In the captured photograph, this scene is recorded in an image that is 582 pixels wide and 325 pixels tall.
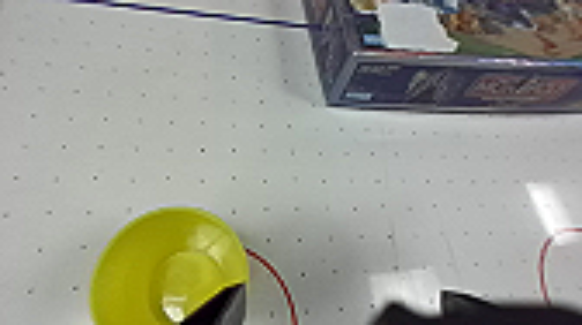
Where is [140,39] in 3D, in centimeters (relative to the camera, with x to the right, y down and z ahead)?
(-14.1, -11.6, 29.4)

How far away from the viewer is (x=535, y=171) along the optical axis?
32.1cm

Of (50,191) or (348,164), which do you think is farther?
(348,164)

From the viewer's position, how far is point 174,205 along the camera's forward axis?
9.36 inches

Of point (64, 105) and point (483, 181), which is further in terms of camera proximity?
point (483, 181)

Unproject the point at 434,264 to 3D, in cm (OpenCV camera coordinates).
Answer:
(11.9, 8.4, 25.8)

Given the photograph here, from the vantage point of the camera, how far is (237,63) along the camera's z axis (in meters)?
0.30

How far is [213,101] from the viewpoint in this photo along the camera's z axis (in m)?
0.28

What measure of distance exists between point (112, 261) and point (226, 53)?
222mm

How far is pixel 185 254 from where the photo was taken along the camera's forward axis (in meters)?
0.22

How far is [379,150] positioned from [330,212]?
81 millimetres

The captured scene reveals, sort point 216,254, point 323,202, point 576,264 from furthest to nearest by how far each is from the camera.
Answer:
point 576,264
point 323,202
point 216,254

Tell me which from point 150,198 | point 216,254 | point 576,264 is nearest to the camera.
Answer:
point 216,254

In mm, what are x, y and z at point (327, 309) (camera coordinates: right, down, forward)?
(27, 107, 228)

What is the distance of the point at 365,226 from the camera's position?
26.1cm

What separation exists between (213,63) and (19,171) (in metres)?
0.17

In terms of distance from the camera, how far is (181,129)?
0.27 m

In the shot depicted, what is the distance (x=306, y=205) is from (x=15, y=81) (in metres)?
0.26

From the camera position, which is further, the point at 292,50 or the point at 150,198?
the point at 292,50

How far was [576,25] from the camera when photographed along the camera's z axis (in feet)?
1.06

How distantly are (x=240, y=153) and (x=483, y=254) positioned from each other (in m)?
0.23

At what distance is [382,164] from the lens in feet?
0.95

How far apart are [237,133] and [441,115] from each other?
213 mm
